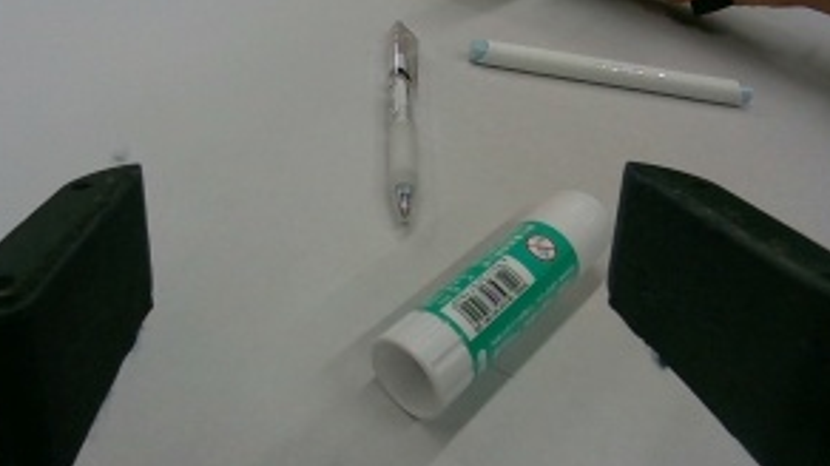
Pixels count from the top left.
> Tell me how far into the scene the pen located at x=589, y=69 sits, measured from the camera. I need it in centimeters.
Looks like 31.9 cm.
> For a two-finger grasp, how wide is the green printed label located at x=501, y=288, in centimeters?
Looks like 2.1 cm.
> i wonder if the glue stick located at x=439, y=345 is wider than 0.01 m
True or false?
True
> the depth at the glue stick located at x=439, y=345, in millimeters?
161 mm, roughly.
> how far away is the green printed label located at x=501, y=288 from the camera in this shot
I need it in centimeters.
Depth: 17.7 cm.
